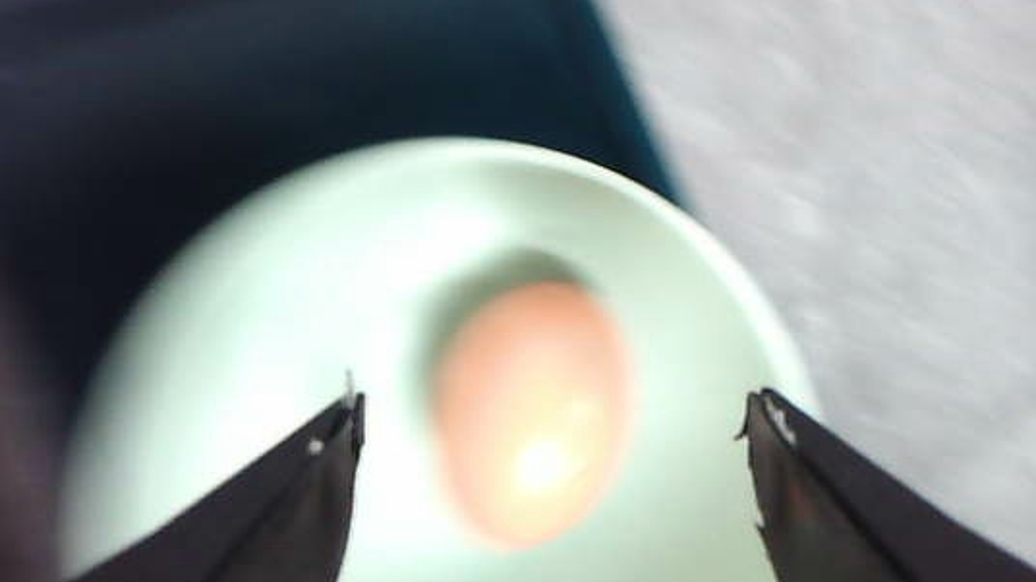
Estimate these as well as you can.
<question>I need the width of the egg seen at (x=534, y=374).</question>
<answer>5 cm wide.</answer>
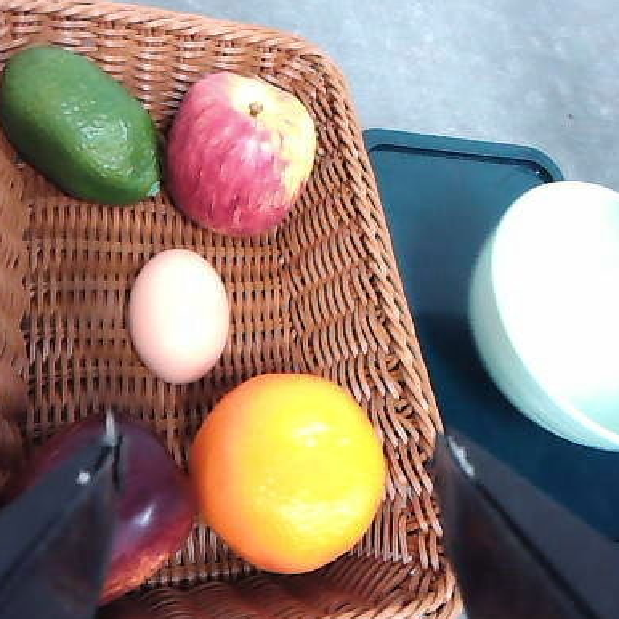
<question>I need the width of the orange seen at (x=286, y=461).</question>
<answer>7 cm wide.</answer>
